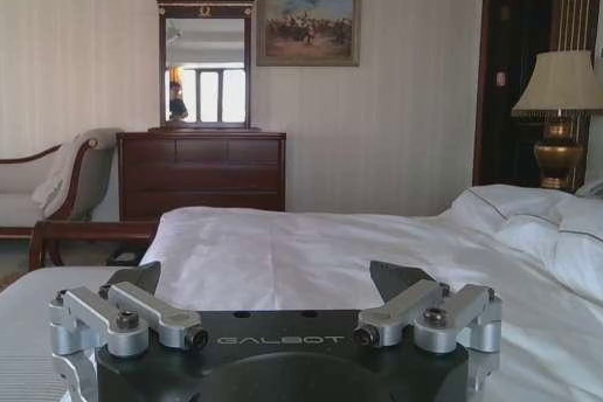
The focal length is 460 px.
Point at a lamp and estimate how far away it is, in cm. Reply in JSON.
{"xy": [565, 91], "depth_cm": 224.5}
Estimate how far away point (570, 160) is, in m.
2.316
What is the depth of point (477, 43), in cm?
358.7
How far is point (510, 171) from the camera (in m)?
3.483
